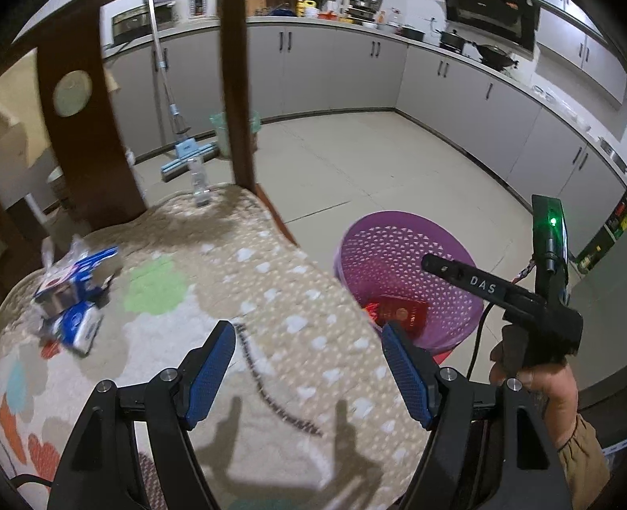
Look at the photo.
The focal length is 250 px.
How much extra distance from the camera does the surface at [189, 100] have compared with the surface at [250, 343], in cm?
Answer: 86.1 cm
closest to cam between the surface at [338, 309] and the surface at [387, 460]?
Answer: The surface at [387, 460]
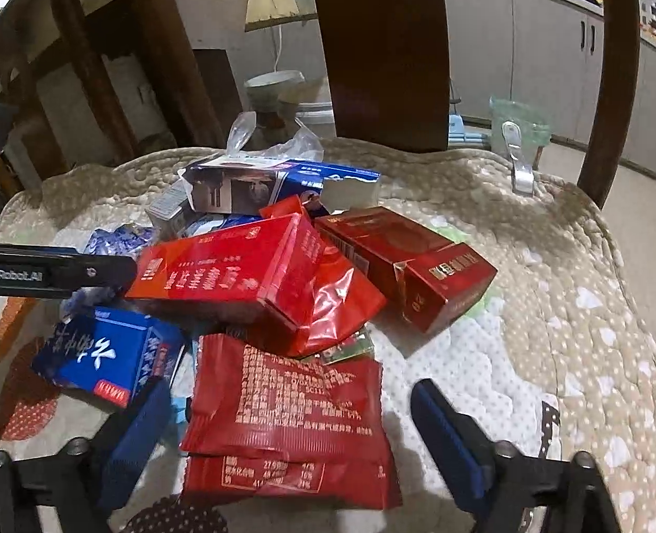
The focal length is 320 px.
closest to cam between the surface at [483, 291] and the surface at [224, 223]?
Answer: The surface at [483, 291]
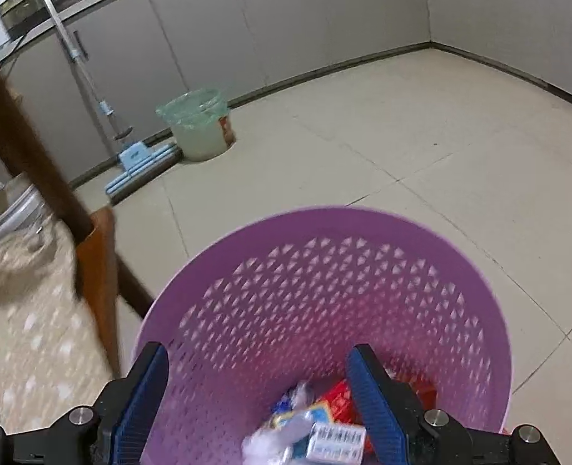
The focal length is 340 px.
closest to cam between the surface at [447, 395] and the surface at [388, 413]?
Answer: The surface at [388, 413]
